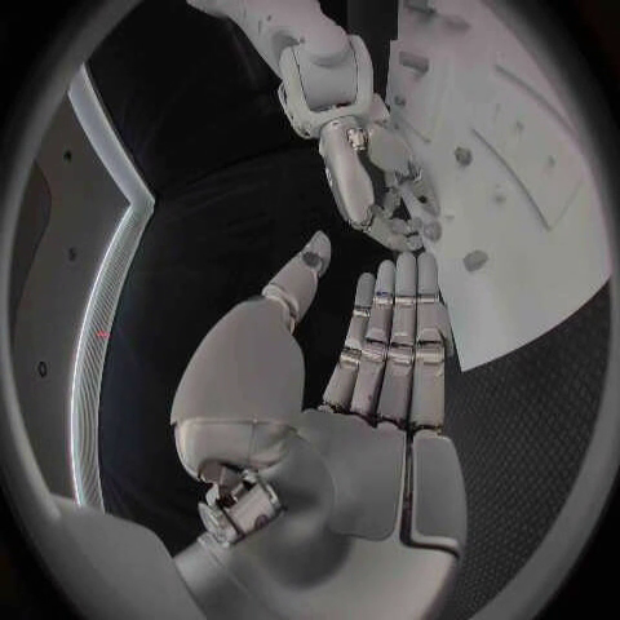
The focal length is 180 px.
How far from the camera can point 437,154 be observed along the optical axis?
6.38 inches

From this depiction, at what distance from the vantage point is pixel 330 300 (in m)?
0.647

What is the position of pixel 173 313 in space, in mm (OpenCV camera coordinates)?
(-759, 7, 788)

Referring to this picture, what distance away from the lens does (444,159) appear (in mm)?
152

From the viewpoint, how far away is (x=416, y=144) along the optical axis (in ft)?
0.645

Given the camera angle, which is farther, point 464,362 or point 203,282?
point 203,282

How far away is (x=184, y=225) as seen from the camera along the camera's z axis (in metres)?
1.037

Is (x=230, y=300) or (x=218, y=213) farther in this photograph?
(x=218, y=213)

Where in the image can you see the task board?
(530, 155)

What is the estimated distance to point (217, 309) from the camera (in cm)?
76.5

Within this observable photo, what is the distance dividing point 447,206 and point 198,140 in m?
1.684

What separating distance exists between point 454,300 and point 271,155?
1.521m

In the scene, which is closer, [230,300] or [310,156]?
[230,300]

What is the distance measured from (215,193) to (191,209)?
0.213 m

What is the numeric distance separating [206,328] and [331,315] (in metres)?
0.575

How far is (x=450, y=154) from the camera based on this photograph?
14.0 cm

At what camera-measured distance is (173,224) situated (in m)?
1.069

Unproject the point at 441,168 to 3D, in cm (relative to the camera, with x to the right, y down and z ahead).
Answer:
(16.8, -14.9, 16.4)
